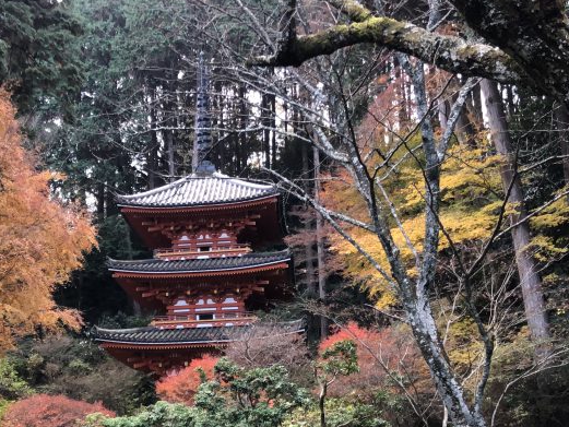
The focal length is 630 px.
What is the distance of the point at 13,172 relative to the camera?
10.2 m

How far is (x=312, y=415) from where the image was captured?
8.89 metres

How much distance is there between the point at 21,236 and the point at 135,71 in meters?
13.9

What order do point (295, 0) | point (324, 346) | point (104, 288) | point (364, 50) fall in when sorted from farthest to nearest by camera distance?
point (104, 288), point (324, 346), point (364, 50), point (295, 0)

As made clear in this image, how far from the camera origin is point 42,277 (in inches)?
395

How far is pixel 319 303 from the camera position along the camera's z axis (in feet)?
49.5

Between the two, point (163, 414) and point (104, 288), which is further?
point (104, 288)

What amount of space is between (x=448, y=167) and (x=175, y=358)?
691cm

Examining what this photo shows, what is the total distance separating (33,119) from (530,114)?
457 inches

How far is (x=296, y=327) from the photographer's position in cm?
1278

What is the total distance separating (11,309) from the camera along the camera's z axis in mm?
9796

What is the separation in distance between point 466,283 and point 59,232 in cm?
790

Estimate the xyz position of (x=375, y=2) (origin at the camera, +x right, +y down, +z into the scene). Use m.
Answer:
(0.55, -1.33, 4.35)

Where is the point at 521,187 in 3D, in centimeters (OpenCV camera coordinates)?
(393, -38, 1152)

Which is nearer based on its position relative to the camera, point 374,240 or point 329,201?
point 374,240

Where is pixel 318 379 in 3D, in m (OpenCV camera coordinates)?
(0.36, 1.83, 6.85)

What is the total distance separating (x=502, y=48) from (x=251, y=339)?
9775mm

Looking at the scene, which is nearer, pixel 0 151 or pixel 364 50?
pixel 364 50

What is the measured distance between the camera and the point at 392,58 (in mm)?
5780

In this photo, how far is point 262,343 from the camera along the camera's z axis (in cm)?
1117

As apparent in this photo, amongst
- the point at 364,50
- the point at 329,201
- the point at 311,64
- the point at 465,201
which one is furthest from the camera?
the point at 329,201

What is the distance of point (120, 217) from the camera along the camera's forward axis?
2341cm

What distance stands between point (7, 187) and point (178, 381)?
4.55 metres
